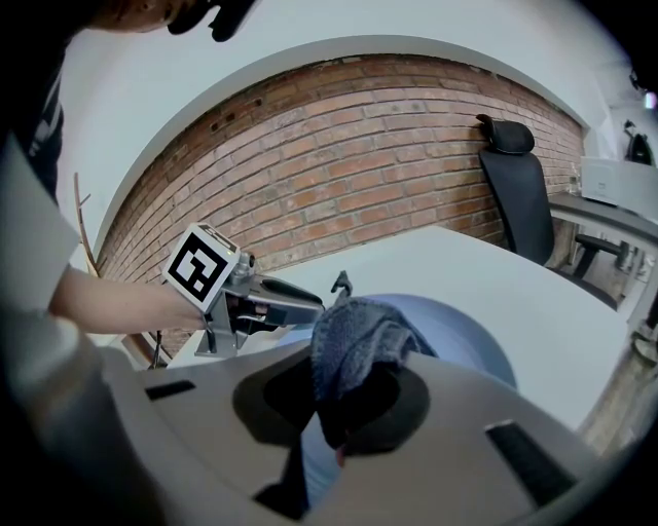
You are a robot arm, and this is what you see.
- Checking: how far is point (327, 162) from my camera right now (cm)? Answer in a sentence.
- From the viewpoint of this photo, point (327, 162) is 45.8 cm away.
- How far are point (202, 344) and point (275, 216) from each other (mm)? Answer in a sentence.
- Taking depth into account, point (202, 344) and point (275, 216) are 457 mm apart.
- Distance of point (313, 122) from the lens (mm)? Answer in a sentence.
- From the viewpoint of this photo, point (313, 122) is 407 mm away.
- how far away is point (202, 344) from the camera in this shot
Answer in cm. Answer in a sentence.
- Point (202, 344) appears at a camera distance of 15.6 cm.
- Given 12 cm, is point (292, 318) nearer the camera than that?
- No.
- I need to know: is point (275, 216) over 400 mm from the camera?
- Yes.
